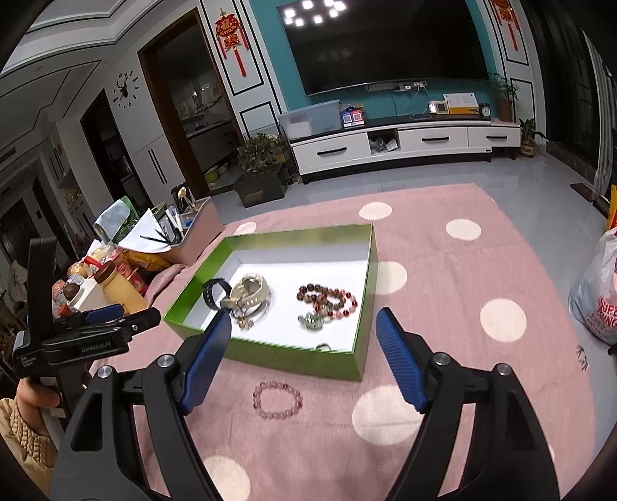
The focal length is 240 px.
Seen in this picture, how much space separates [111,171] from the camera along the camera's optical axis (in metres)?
2.83

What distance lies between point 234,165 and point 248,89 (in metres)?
1.98

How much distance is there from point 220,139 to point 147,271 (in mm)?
3508

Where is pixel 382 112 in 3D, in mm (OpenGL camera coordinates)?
(669, 1185, -1725)

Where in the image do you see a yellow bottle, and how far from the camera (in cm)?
(120, 289), 39.2 cm

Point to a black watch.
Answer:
(213,293)

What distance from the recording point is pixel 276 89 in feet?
5.67

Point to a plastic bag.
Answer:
(598, 297)

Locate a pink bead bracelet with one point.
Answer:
[277, 399]

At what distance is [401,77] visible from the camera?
144.5 cm

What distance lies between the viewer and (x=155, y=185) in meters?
2.61

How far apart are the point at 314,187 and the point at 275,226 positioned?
1.38 m

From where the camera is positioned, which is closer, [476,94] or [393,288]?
[393,288]

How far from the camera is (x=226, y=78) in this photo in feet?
5.55

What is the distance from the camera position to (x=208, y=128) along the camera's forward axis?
304.7 centimetres

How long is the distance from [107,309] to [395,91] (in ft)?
7.23

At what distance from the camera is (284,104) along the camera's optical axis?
1815mm

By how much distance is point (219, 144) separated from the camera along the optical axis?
3328 mm

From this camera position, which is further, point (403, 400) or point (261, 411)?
point (261, 411)

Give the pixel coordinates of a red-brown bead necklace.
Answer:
[328, 299]

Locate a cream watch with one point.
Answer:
[251,291]

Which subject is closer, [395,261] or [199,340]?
[199,340]

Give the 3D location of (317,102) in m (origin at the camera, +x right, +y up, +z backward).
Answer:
(0.108, 1.279, -1.778)
